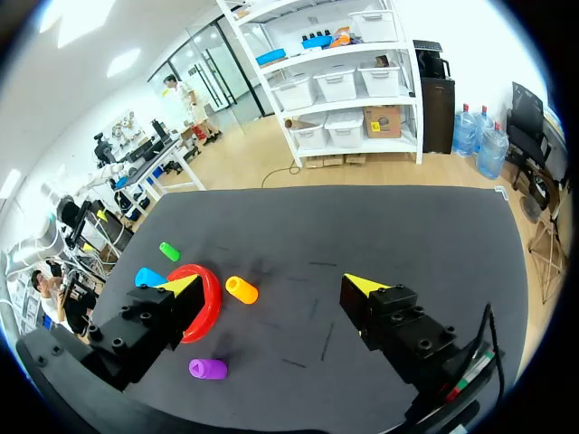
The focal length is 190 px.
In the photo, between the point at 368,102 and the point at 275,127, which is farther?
the point at 275,127

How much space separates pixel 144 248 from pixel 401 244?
0.746 metres

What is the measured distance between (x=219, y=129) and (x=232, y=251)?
3.990 m

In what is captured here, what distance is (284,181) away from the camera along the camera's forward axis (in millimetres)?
1717

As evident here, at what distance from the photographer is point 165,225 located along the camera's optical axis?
59.4 centimetres

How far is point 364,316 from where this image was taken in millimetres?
75

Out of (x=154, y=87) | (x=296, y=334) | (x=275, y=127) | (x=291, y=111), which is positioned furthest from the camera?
(x=154, y=87)

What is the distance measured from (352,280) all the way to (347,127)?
1433 millimetres

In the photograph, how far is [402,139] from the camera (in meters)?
1.266

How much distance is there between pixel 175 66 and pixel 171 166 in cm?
226.8

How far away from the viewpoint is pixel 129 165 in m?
1.308

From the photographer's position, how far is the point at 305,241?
0.338 m

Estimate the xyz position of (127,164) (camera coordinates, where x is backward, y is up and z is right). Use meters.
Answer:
(-1.382, 0.459, -1.466)

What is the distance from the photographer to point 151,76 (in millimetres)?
2881

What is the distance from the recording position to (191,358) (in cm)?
24.4

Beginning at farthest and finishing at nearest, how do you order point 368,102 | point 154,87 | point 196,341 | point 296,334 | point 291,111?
point 154,87 > point 291,111 > point 368,102 > point 196,341 > point 296,334

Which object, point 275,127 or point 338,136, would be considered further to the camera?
point 275,127

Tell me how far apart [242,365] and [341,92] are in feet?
4.767

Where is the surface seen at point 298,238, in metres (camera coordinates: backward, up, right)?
(-0.348, -0.049, 0.037)

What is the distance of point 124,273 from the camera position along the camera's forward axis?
0.508 metres

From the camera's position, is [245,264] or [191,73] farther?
[191,73]

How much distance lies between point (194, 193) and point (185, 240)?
0.722 ft

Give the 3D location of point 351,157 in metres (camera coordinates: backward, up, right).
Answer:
(-1.511, 0.459, 0.622)
